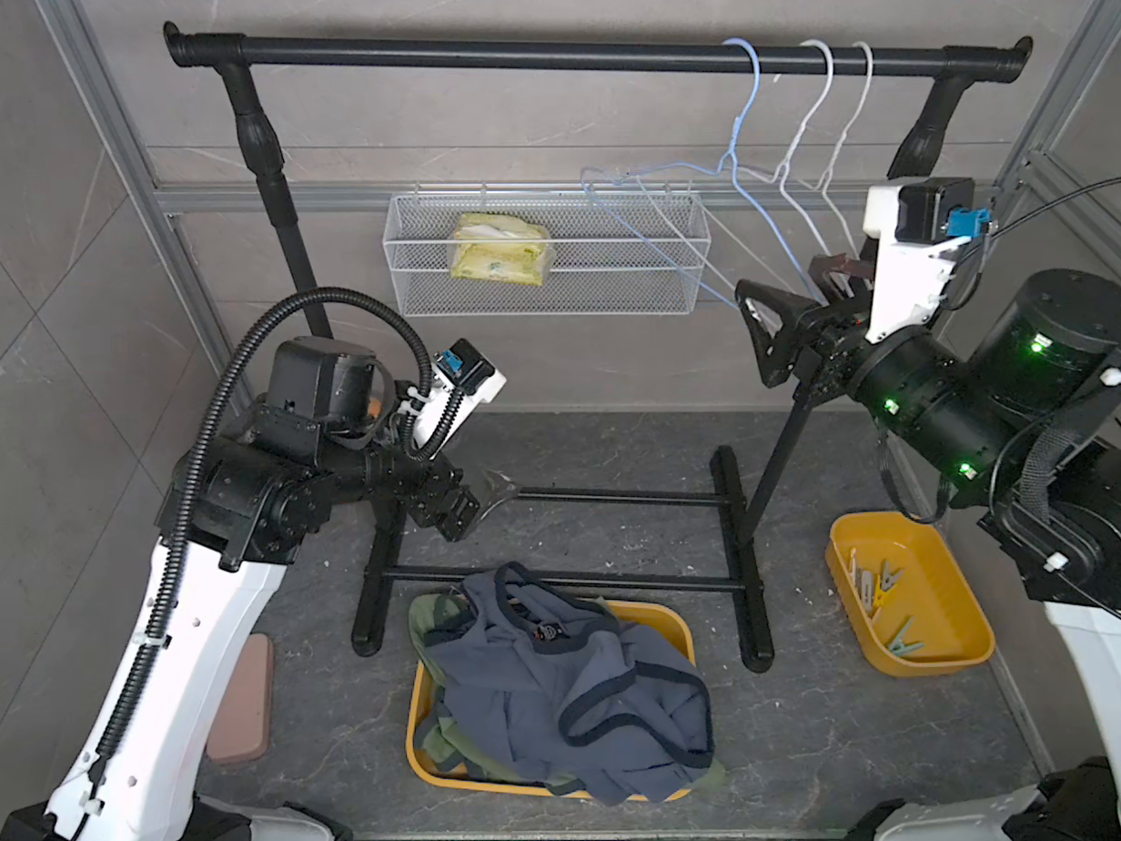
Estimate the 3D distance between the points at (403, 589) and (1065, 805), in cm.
78.3
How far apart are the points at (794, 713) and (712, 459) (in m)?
0.44
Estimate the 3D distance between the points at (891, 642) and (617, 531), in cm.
41.7
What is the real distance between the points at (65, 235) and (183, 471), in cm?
60.3
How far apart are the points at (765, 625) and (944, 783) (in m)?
0.27
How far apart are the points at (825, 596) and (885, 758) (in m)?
0.23
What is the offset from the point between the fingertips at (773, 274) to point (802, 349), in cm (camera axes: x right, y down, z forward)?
-0.4, 6.8, -6.3
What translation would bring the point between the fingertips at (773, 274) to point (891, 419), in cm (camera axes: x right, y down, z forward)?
4.6, 11.4, -7.8
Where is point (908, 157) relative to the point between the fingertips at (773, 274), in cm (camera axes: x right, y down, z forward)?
13.6, -11.7, 6.2
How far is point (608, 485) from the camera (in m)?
1.13
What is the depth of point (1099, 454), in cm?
38.0
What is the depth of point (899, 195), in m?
0.38
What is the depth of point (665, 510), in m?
1.09
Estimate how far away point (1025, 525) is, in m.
0.36
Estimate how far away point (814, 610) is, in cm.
98.4
